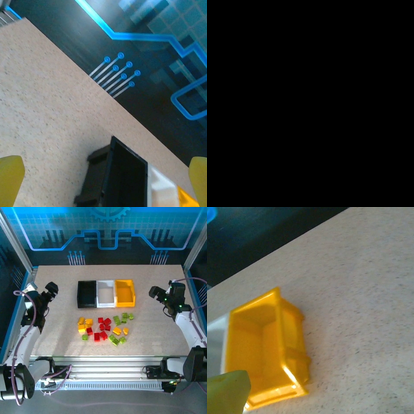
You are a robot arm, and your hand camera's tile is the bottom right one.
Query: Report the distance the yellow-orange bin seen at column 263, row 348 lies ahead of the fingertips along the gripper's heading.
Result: 226 mm
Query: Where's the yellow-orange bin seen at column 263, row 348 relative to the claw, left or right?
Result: left
